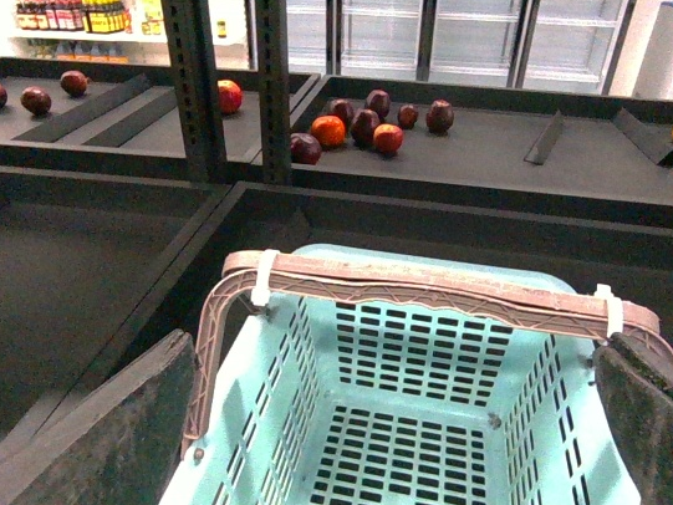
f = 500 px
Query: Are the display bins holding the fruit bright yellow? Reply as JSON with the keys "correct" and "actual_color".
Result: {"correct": false, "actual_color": "dark gray or black"}
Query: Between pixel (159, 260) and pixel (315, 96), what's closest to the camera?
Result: pixel (159, 260)
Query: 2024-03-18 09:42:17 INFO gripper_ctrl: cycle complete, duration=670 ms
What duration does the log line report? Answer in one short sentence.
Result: The log line reports a duration of 670 ms.
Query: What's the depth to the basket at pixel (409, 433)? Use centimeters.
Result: 55.4
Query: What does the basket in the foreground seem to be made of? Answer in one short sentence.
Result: The basket seems to be made of plastic.
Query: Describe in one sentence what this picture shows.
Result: A pale green slatted basket with a brownish handle sits in front of dark store display bins holding a few red and orange fruits, with shelves of bottles and empty white shelving behind them.
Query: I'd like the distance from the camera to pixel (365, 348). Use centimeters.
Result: 55.6
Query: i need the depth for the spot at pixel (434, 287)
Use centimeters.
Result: 29.2
